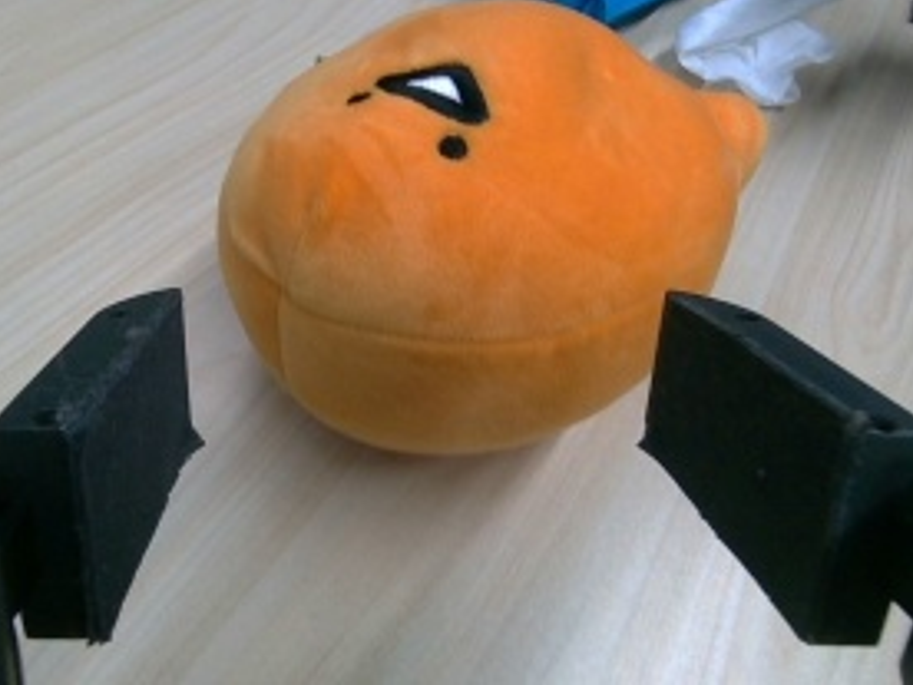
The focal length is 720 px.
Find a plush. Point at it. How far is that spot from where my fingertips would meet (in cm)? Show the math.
Where the fingertips would meet: pixel (417, 336), depth ~ 11.4 cm
Plush: pixel (484, 206), depth ~ 14.1 cm
Ahead = object depth - fingertip depth = 14.1 - 11.4 = 2.7 cm
Right of the fingertips ~ 1.5 cm
Down from the fingertips ~ -2.3 cm
Total distance = sqrt(ahead**2 + right**2 + down**2) = sqrt(2.7**2 + 1.5**2 + (-2.3)**2) = 3.9 cm
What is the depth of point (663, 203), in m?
0.15
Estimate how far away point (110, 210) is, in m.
0.27
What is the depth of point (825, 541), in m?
0.07
